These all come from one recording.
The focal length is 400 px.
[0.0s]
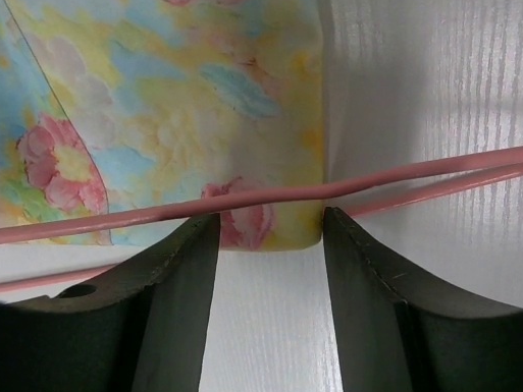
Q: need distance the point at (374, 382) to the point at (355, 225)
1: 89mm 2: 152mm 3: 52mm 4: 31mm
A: 3
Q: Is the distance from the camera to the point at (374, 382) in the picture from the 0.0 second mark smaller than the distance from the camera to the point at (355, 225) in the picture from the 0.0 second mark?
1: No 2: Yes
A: 2
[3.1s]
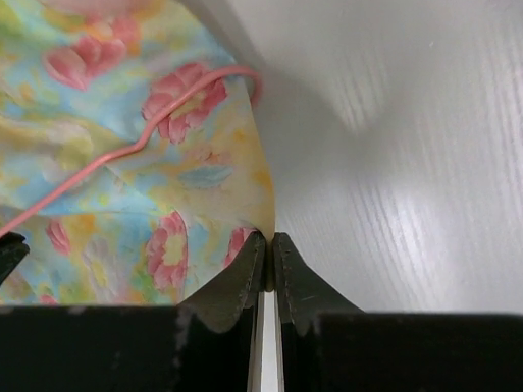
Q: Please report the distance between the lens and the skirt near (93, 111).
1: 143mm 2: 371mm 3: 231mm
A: 3
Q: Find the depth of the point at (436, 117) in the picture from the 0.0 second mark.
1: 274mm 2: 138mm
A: 2
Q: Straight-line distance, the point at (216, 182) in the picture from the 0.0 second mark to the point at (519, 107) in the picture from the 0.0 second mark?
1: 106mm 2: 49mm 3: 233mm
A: 1
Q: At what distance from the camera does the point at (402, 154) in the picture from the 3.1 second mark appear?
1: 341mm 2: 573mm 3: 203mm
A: 3
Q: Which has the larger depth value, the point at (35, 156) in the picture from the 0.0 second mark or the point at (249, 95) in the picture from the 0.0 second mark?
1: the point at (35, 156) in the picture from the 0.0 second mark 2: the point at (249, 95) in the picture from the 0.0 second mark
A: 1
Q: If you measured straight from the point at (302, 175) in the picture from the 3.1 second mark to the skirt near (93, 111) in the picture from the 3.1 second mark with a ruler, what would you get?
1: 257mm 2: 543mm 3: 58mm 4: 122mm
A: 4
